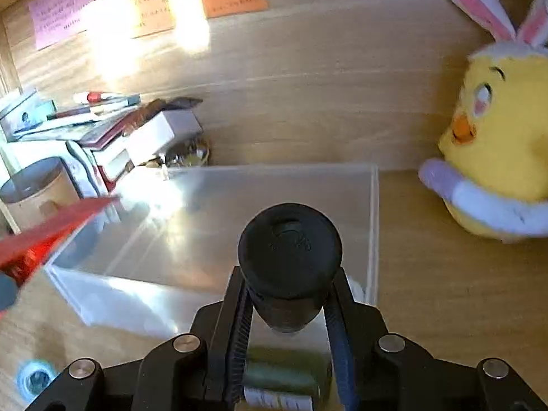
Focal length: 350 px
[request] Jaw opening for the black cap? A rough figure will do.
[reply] 1 in.
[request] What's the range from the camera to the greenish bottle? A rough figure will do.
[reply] 7 in.
